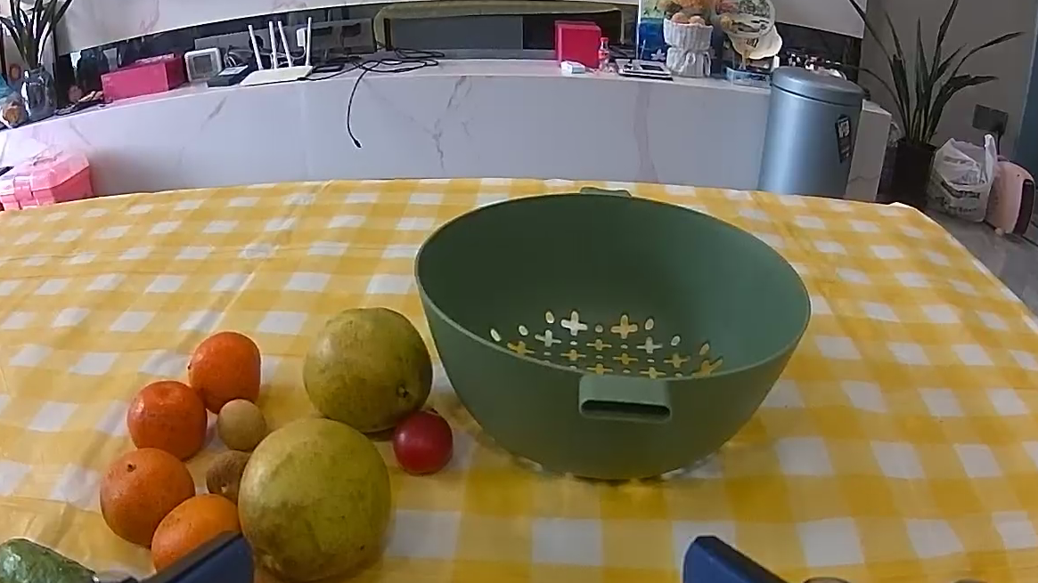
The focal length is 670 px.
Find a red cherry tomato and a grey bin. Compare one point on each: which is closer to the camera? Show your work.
Red cherry tomato: pixel (423, 441), depth ≈ 31.9 cm
Grey bin: pixel (811, 130), depth ≈ 142.8 cm
Compare the depths: 31.9 < 142.8
Answer: red cherry tomato
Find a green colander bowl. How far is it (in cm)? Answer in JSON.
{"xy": [615, 335], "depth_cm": 42.2}
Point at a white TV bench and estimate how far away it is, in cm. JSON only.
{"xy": [392, 121], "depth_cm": 174.8}
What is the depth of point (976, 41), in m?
1.574
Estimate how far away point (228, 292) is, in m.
0.485
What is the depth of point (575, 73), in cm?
167.4
